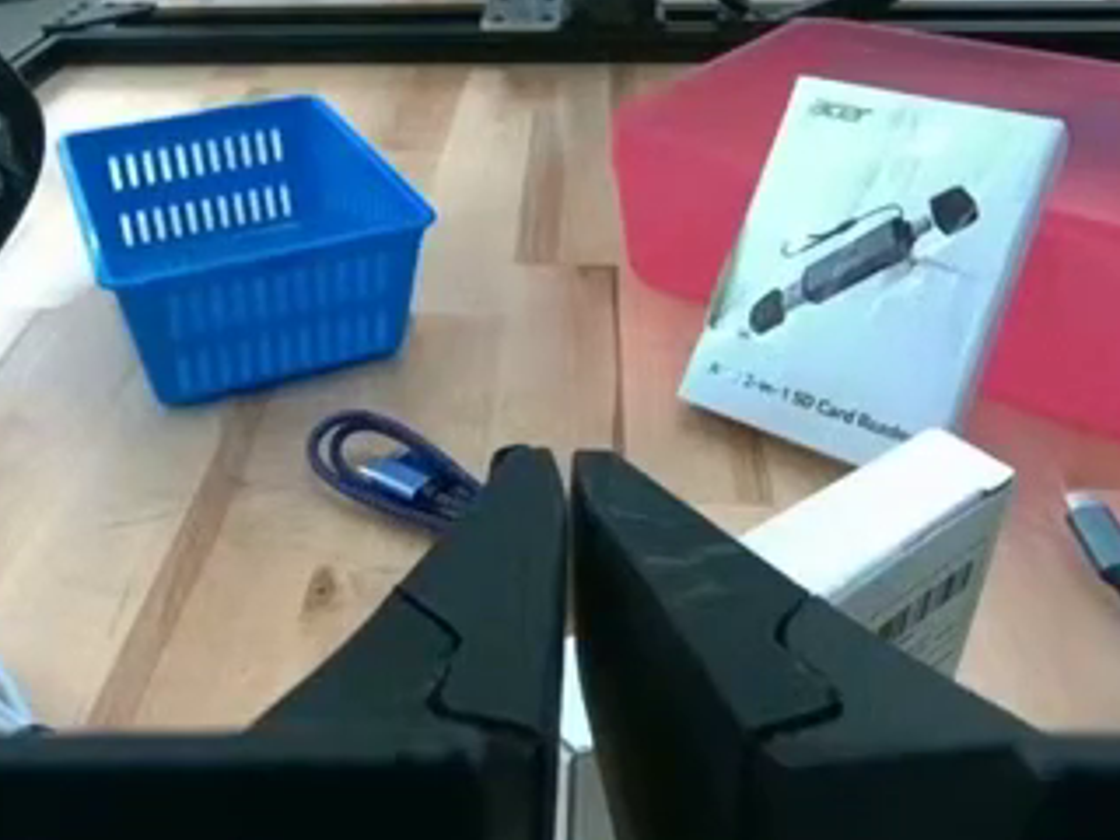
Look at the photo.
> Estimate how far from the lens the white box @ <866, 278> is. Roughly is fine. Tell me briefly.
The z-distance from the camera to the white box @ <866, 278> is 0.35 m.
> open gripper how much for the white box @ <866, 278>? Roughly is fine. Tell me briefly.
The width of the white box @ <866, 278> is 0.09 m.
